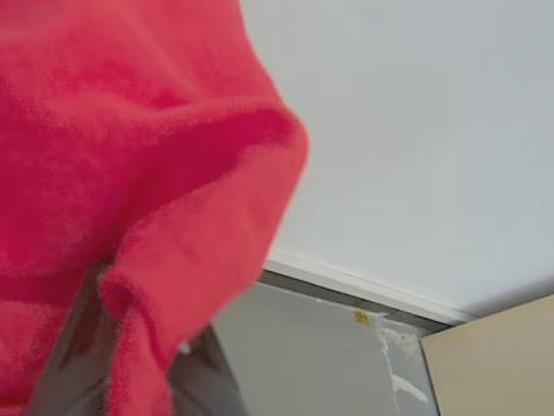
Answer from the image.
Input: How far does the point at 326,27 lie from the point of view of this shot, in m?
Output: 0.433
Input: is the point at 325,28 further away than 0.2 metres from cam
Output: Yep
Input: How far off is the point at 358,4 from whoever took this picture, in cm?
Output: 42.2
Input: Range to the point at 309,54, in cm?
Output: 44.8
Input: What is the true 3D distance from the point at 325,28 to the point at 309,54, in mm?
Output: 22
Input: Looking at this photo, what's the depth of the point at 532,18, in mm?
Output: 442
